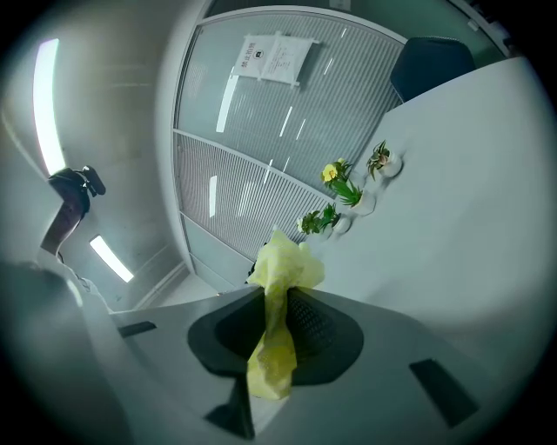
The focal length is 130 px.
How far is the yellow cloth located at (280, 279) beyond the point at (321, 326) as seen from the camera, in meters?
0.038 m

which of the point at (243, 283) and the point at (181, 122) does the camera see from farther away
The point at (243, 283)

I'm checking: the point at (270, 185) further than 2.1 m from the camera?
No

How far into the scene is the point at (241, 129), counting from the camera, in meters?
0.820 m

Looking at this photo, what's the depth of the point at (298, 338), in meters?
0.082 m

